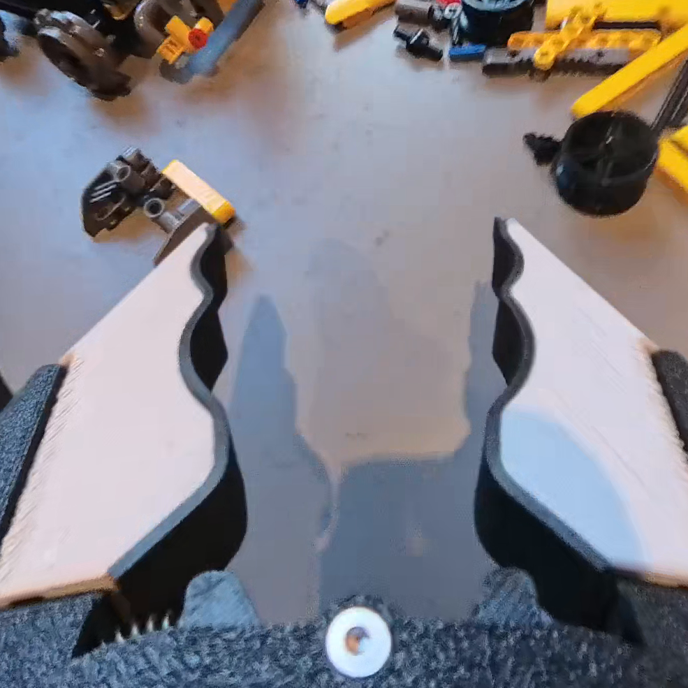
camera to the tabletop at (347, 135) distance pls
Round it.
22 centimeters
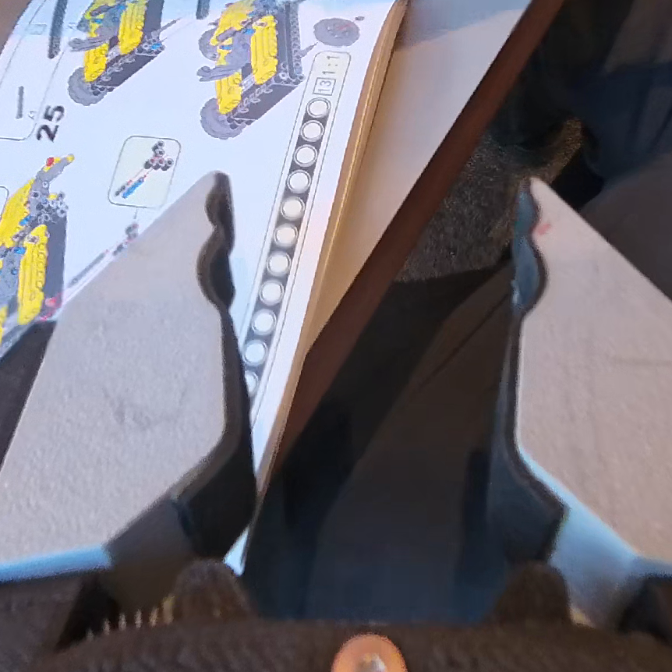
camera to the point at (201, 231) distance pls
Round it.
11 centimeters
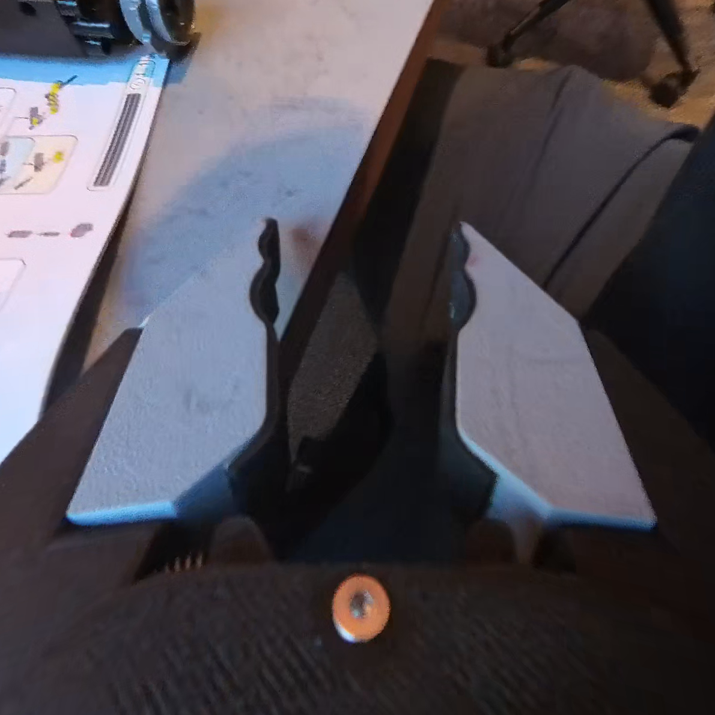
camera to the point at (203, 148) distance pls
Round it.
17 centimeters
